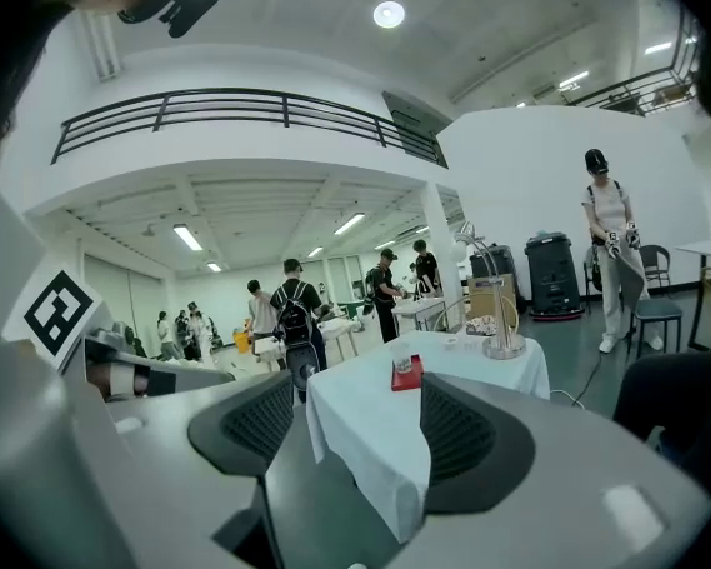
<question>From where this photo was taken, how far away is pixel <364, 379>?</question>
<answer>61 cm</answer>
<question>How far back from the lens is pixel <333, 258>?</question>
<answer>648 cm</answer>
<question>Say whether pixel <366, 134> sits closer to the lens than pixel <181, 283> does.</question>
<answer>yes</answer>
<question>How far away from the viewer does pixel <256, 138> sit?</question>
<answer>149 cm</answer>
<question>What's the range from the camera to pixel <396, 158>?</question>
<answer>243 cm</answer>
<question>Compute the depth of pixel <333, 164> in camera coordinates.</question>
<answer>191 cm</answer>
